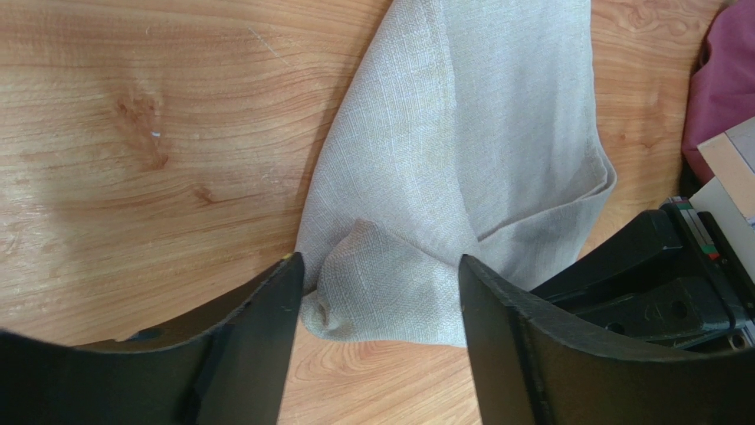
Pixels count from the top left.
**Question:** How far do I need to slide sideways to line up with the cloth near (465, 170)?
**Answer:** Right by 0.047 metres.

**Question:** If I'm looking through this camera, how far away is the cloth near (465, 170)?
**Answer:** 0.221 metres.

